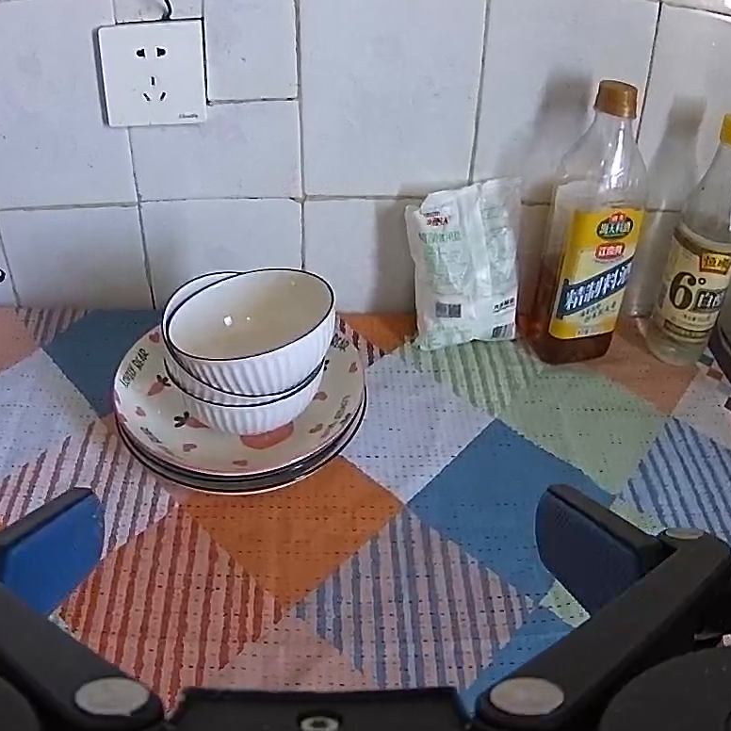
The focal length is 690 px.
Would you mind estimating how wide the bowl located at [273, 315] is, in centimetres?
12.0
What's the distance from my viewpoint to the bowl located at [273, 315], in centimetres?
49.9
